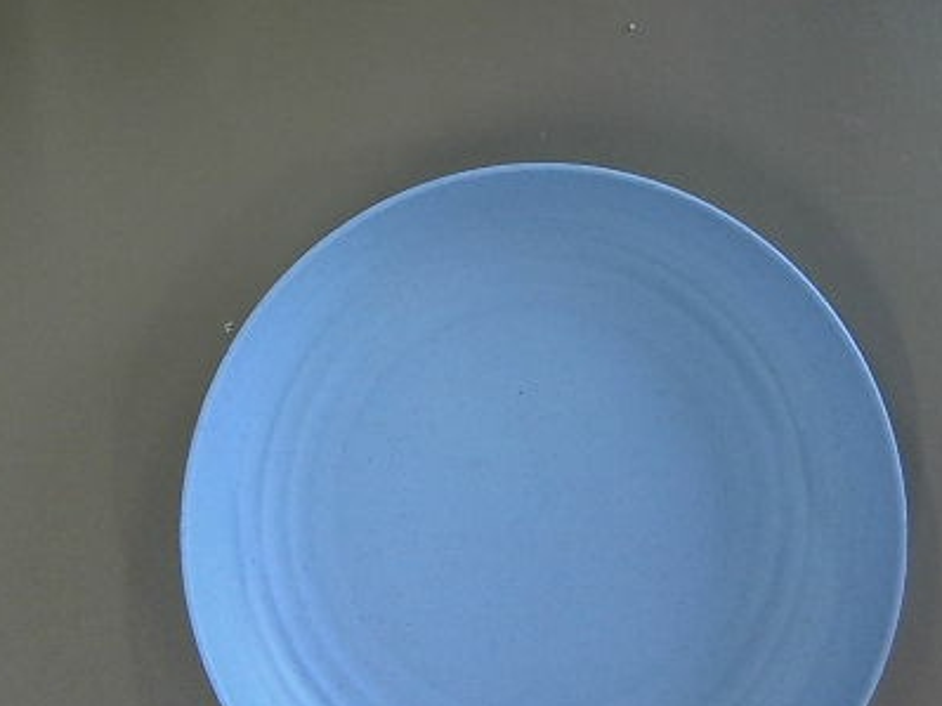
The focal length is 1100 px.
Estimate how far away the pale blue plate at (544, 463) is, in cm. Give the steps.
Real size ≈ 22.5 cm
Opposite edges: (187, 459), (903, 459)
Size in pixels = 903 − 187 = 716 px
Depth = focal length × real size ÷ size in pixels = 1100 × 22.5 ÷ 716 = 34.6 cm
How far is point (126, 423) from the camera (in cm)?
36.6
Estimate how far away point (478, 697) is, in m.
0.36
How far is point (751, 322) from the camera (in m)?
0.36
